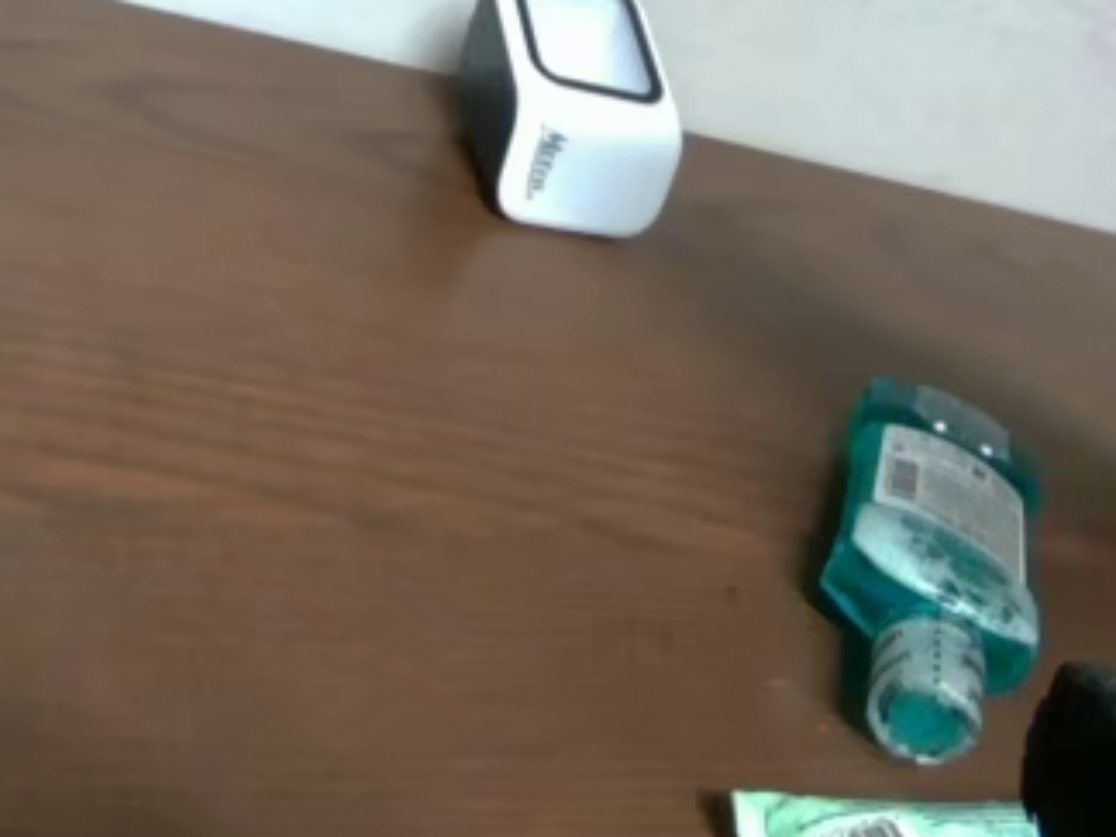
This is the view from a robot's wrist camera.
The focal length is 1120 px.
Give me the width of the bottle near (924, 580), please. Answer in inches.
approx. 2.7 inches
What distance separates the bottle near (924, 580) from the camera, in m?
approx. 0.351 meters
